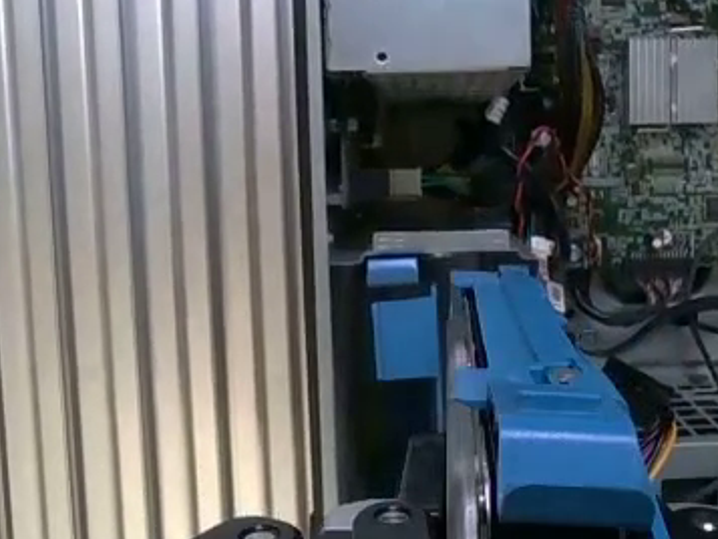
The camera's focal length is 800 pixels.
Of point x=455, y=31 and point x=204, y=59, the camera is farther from point x=204, y=59.
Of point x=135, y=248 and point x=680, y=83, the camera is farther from point x=135, y=248.
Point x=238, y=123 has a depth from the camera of 41.3cm.
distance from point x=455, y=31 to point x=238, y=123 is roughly 19.7cm
